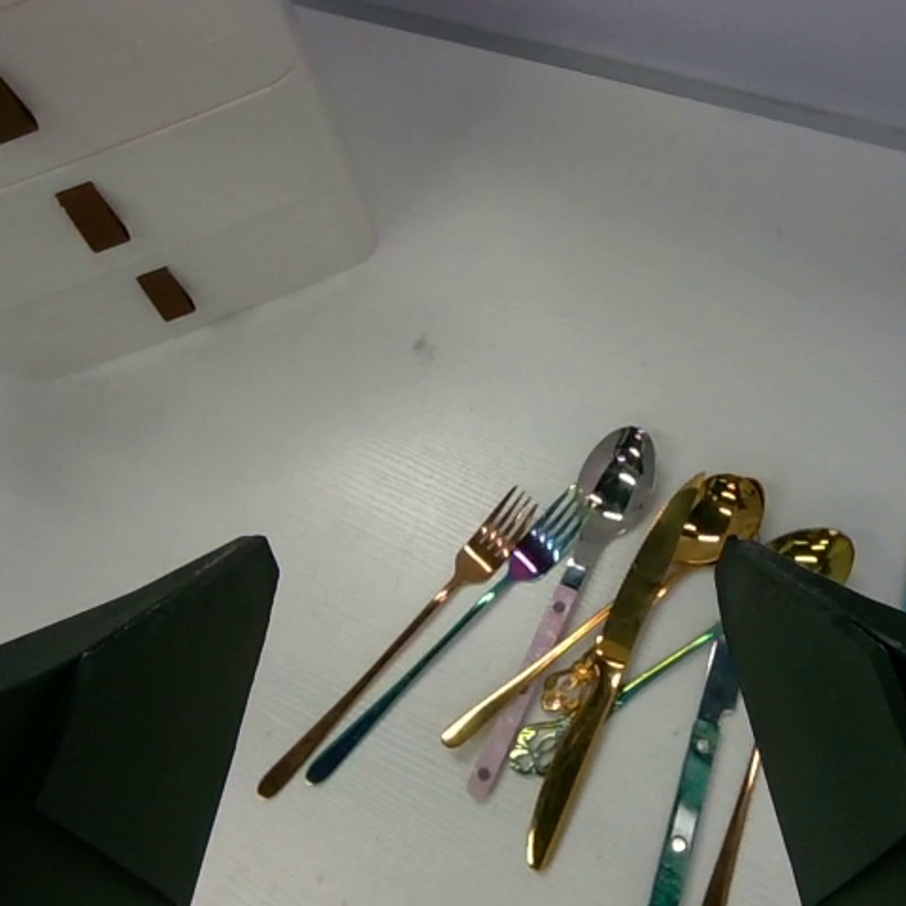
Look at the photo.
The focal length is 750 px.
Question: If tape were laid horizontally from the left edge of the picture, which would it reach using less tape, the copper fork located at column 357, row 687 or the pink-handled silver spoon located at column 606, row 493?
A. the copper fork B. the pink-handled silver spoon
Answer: A

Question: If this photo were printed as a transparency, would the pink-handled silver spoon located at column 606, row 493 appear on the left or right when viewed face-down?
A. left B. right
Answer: A

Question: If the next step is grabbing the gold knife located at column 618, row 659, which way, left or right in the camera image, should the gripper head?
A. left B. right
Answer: B

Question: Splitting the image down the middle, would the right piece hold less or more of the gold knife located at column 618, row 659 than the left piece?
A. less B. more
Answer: B

